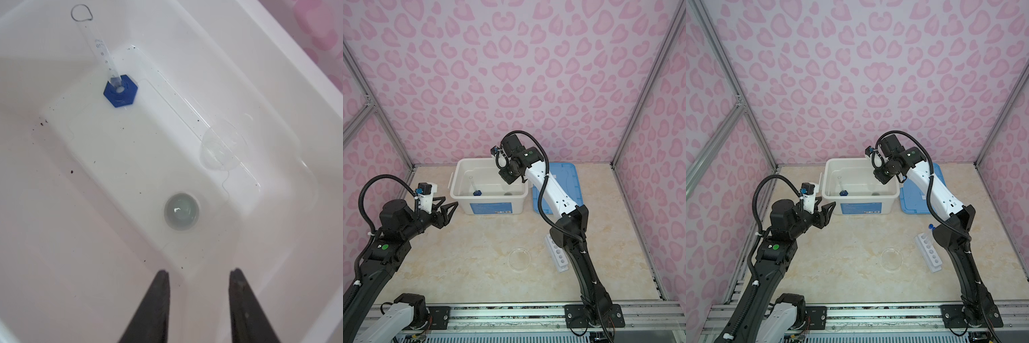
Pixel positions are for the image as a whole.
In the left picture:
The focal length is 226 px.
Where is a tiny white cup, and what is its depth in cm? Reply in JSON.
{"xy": [181, 211], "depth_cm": 29.4}
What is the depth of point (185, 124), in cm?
31.0
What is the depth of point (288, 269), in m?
0.174
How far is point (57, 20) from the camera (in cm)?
21.7
